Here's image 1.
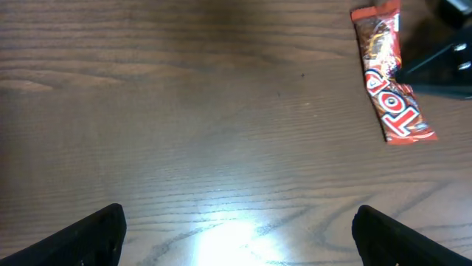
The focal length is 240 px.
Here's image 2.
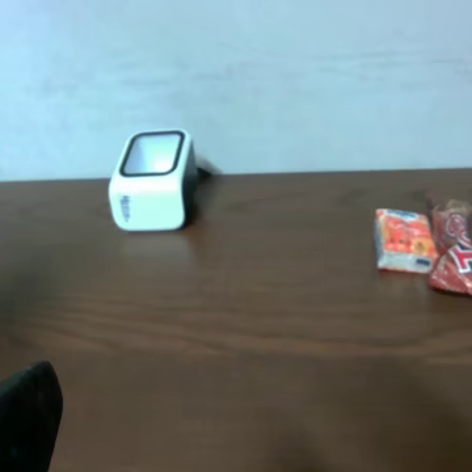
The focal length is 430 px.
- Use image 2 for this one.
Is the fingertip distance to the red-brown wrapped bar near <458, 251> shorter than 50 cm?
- Yes
